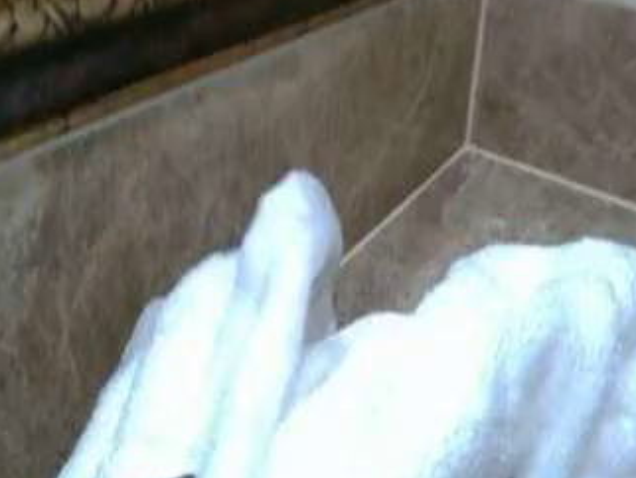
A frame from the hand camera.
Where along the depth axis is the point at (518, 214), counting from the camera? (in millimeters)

484

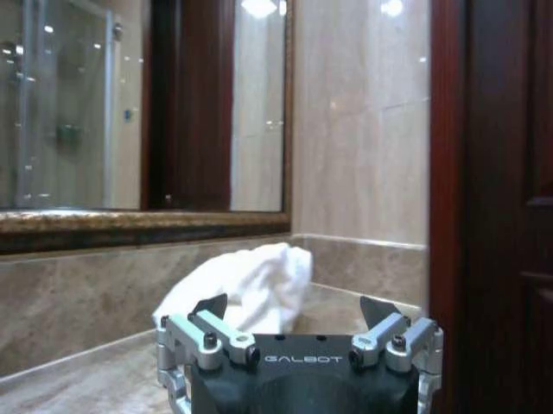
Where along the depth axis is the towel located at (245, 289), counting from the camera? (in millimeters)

499

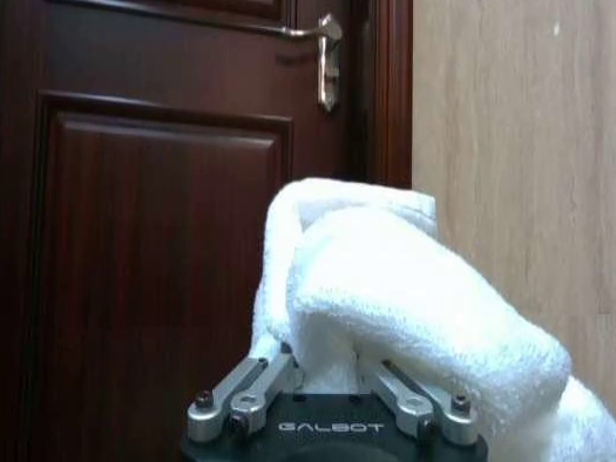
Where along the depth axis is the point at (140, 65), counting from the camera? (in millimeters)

684

